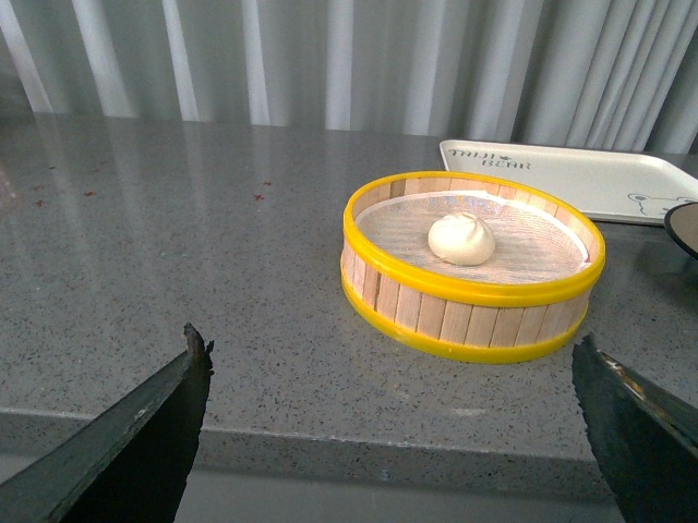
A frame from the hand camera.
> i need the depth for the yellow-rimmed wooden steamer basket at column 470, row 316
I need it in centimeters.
The camera is 29.5 centimeters from the yellow-rimmed wooden steamer basket at column 470, row 316.
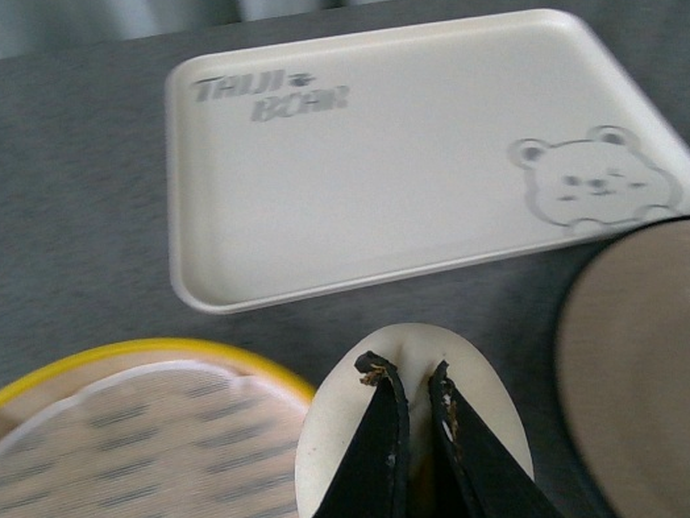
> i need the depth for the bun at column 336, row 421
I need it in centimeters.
The camera is 9.9 centimeters from the bun at column 336, row 421.
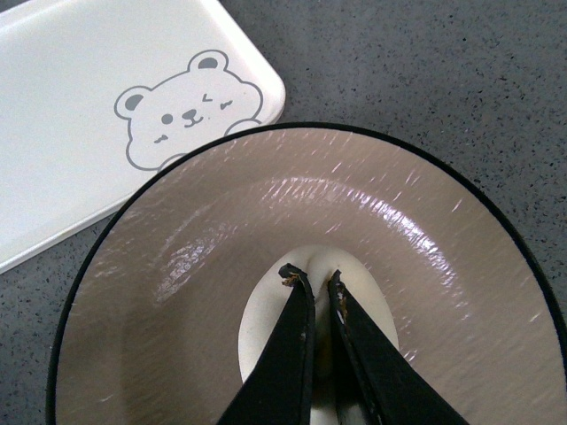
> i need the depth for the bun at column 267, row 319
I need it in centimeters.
The camera is 9.8 centimeters from the bun at column 267, row 319.
